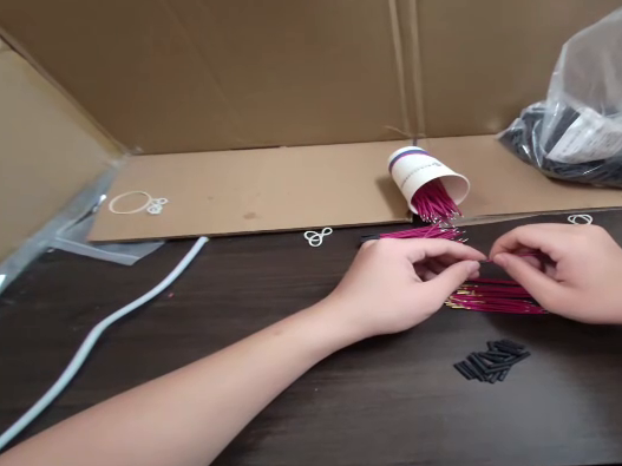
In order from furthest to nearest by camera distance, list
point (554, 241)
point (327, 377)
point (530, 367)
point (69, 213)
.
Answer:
point (69, 213)
point (327, 377)
point (530, 367)
point (554, 241)

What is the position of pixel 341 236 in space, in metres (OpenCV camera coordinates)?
(0.034, 0.005, 0.444)

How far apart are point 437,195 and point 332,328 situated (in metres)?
0.248

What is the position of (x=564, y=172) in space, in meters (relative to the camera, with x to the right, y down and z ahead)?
(0.280, -0.096, 0.375)

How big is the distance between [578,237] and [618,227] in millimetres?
197

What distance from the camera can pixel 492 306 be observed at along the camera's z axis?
31.3cm

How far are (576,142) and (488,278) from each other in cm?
20.9

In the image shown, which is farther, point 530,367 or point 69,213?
point 69,213

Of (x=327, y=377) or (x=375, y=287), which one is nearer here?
(x=375, y=287)

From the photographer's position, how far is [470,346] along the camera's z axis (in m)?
0.291

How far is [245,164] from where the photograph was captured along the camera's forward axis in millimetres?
572

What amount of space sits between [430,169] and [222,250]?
0.854ft

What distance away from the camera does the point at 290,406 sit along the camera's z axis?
12.13 inches

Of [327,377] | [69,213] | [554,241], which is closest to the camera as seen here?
[554,241]

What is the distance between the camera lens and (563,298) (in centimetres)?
23.1

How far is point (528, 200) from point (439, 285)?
0.224 meters

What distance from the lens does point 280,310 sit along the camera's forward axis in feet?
1.286

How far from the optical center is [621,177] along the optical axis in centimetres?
36.1

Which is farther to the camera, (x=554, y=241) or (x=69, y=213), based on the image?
(x=69, y=213)

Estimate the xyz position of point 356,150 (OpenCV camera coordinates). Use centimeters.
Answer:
(6.3, -15.1, 54.7)

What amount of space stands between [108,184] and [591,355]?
2.082ft

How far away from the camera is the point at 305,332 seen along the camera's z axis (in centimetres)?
27.4

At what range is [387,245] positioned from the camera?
283 mm
